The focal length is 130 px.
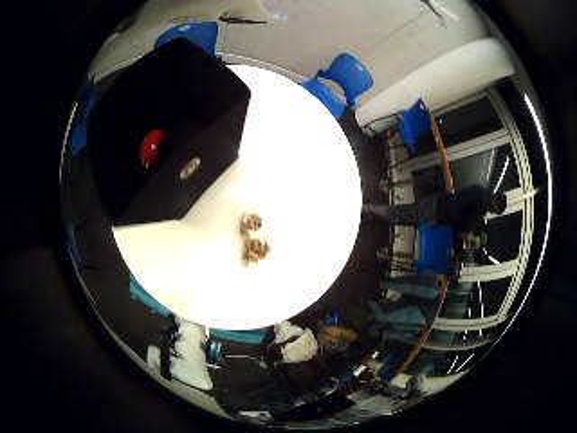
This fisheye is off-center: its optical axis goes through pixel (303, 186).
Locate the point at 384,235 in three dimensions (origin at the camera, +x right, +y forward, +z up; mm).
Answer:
(1301, 1891, -824)

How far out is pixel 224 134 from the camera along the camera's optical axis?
0.197 meters

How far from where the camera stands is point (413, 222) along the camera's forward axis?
1.109 m

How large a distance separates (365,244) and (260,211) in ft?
5.626

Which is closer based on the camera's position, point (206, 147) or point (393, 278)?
point (206, 147)

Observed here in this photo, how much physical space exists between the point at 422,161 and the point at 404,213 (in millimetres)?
1462

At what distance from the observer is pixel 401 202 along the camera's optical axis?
7.095 ft

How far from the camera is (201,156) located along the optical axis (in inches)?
6.99

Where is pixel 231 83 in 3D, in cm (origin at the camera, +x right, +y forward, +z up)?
(-12.4, 17.6, 17.2)

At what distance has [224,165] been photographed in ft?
1.091

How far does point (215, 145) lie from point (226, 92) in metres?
0.108

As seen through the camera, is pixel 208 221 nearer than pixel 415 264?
Yes

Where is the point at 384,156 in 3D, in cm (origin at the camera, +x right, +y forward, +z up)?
(163.0, 244.3, 57.5)

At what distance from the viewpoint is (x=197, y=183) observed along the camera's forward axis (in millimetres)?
246

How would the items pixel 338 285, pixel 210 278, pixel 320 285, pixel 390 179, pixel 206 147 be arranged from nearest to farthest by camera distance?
pixel 206 147 → pixel 210 278 → pixel 320 285 → pixel 338 285 → pixel 390 179

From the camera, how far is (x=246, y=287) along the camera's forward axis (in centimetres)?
33.9

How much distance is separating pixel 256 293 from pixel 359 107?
2422 mm

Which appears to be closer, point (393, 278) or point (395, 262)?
point (393, 278)

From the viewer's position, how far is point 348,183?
2.040 ft

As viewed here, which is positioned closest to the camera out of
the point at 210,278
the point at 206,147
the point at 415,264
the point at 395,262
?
the point at 206,147

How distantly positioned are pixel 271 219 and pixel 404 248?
8.598 feet

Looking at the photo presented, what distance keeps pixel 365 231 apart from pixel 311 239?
151.1 cm

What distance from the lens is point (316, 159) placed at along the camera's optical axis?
0.556m
